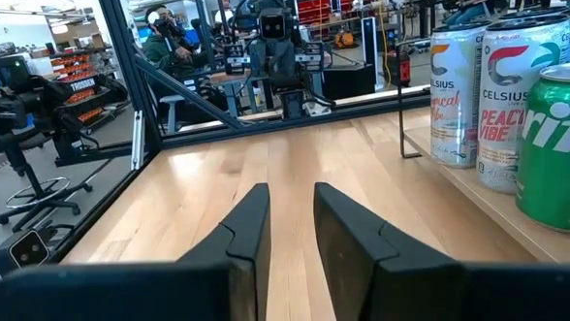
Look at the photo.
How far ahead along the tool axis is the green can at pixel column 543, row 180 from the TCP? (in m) 0.120 m.
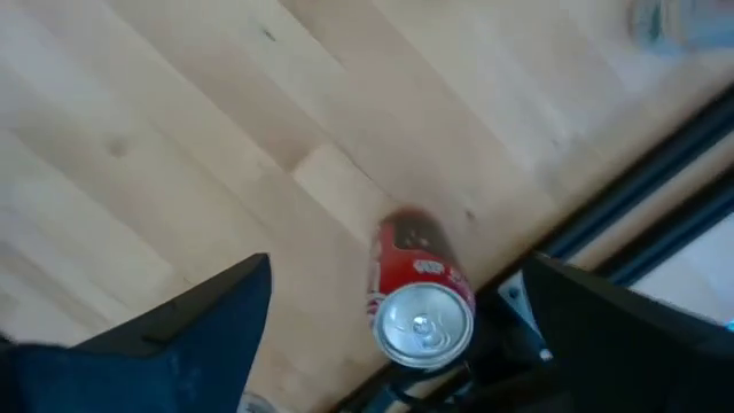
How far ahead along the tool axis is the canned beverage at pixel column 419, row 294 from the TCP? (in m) 0.075 m.
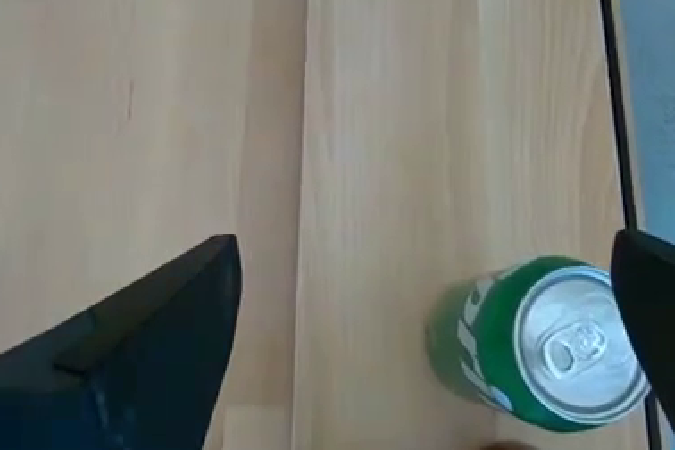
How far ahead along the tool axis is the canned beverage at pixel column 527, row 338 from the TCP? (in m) 0.076 m.
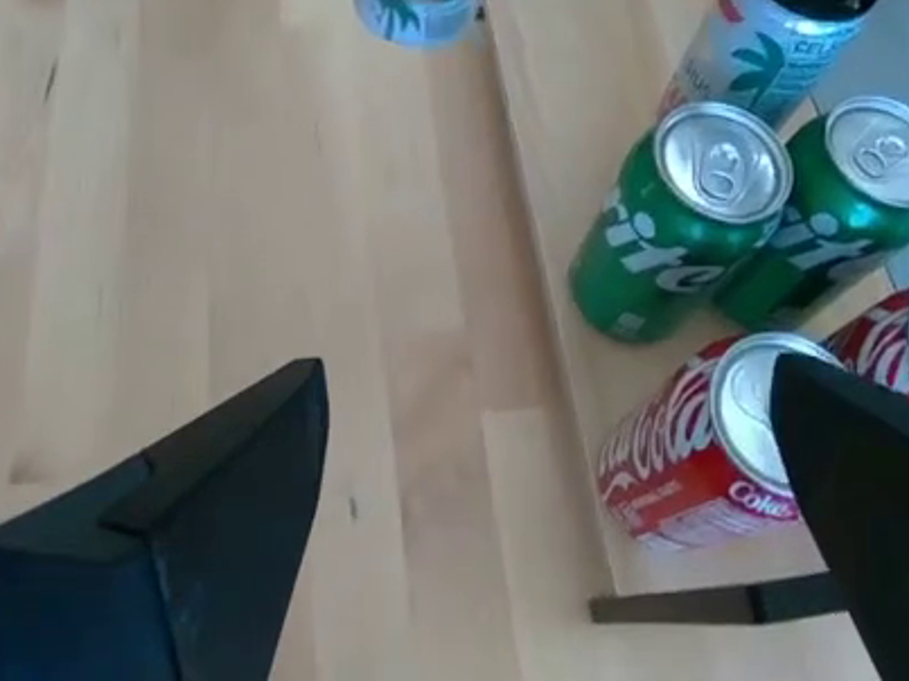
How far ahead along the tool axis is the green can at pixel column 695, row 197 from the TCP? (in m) 0.170 m.
